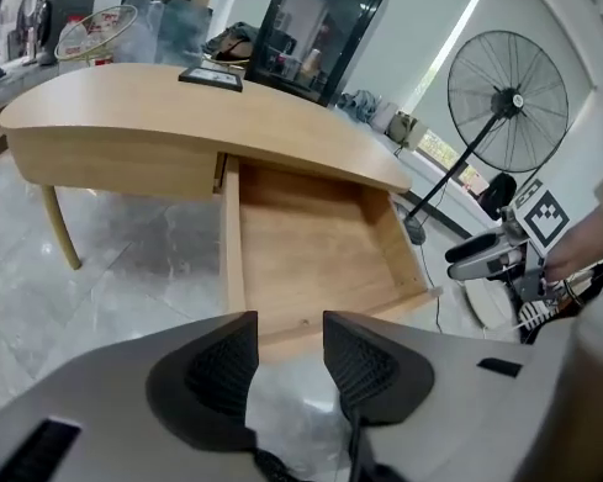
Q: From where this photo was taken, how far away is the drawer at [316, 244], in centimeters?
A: 33.0 cm
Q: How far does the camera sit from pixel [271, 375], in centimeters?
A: 45.0 cm
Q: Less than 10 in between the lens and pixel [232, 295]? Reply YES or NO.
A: YES
